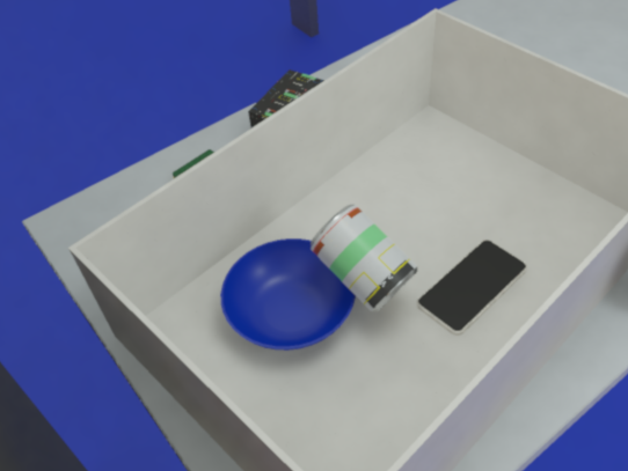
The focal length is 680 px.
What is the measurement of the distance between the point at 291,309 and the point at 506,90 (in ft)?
1.42

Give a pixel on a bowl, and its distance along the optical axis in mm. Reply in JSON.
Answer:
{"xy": [284, 296], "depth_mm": 856}

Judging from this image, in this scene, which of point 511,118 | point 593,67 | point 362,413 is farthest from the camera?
point 593,67

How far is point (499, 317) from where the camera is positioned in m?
0.82

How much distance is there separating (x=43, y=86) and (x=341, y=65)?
1673 millimetres

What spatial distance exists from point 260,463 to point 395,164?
0.52 meters

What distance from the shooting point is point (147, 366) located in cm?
78.7

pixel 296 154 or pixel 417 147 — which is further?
pixel 417 147

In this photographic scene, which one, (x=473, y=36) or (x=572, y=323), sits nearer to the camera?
(x=572, y=323)

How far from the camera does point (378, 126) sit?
1.01m

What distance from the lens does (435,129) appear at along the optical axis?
1.05 m

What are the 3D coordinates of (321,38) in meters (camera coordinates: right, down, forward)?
(0.029, -0.743, 2.573)

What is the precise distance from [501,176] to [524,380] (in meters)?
0.34

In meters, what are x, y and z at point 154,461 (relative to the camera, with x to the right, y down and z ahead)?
(-0.354, 0.503, 1.534)

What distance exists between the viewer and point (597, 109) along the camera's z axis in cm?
85.7

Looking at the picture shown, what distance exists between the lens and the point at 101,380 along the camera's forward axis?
66.02 inches

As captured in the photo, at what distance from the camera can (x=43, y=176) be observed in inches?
85.34

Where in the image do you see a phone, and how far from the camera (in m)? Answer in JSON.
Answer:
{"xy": [471, 287], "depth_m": 0.842}

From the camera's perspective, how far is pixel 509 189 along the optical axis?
957 millimetres

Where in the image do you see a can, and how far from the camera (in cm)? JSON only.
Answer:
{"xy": [363, 257], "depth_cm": 75.4}
